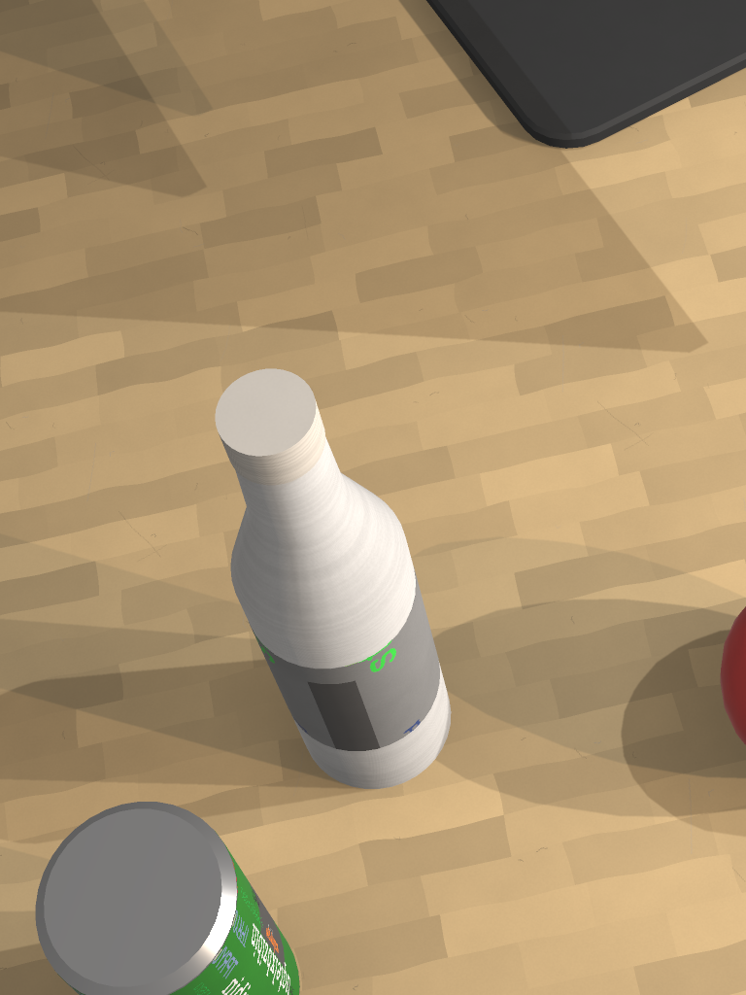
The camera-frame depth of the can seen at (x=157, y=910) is 23.1 in.
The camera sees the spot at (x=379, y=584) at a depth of 23.8 in.
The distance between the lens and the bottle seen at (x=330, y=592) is 23.4 in.
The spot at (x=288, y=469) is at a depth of 21.4 in.
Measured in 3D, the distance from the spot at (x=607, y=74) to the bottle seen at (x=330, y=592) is 15.0 in.
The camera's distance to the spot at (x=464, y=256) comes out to 33.3 in.
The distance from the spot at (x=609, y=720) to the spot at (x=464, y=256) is 9.3 in.
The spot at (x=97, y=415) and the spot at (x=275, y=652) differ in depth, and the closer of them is the spot at (x=275, y=652).
